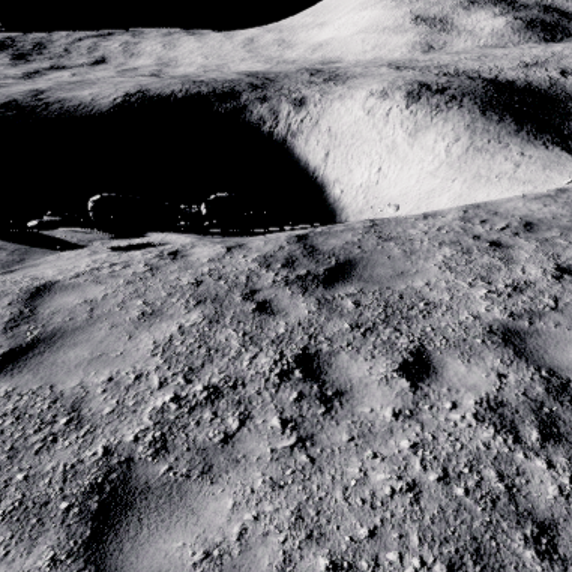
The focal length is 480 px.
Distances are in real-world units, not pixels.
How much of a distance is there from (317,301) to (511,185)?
60621 mm

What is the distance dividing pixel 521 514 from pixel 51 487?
3278 mm

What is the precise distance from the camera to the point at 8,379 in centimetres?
457

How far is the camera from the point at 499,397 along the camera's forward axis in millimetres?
4197

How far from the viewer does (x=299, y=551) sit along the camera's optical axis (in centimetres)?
285

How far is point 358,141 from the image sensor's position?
258ft

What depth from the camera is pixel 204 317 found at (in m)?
5.62

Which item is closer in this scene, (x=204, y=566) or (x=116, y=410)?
(x=204, y=566)

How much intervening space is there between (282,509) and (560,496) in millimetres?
1906

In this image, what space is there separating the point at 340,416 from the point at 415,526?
1144 mm

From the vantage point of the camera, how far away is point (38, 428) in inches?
154

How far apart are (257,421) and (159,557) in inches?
53.9

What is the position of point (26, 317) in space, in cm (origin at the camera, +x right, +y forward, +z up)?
(-314, 571, -40)

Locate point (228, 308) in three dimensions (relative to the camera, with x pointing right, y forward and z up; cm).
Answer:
(-70, 582, -29)

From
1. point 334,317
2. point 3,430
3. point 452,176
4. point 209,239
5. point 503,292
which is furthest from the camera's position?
point 452,176

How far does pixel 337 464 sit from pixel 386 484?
384mm

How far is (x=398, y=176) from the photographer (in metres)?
71.3

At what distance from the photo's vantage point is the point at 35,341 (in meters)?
5.21

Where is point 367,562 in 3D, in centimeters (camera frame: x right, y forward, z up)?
(49, 279, -168)

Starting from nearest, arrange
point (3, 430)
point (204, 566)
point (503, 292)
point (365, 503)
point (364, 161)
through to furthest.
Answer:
point (204, 566) < point (365, 503) < point (3, 430) < point (503, 292) < point (364, 161)

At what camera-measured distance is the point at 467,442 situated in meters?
3.70

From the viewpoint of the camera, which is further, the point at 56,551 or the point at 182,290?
the point at 182,290

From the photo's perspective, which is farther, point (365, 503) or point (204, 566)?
point (365, 503)
